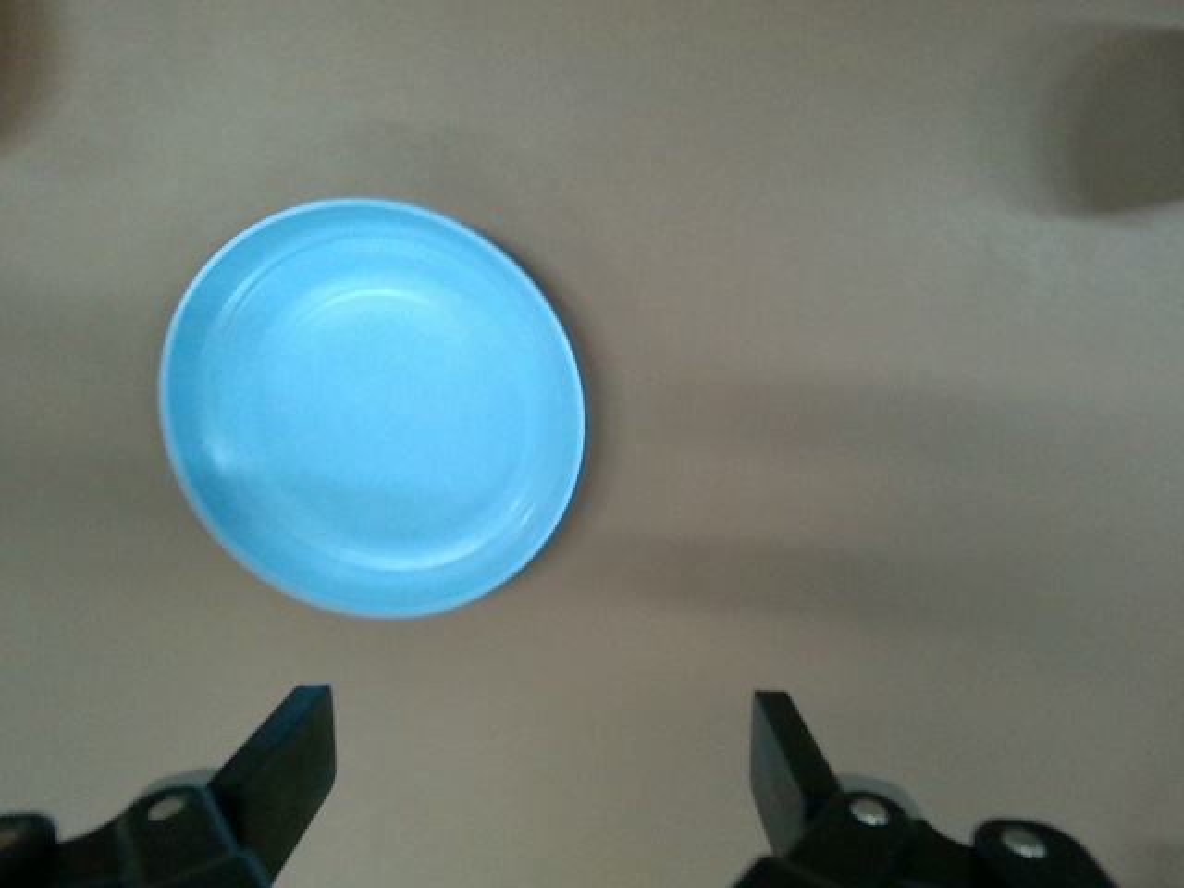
| the blue plate real width (centimeters) | 20.0 |
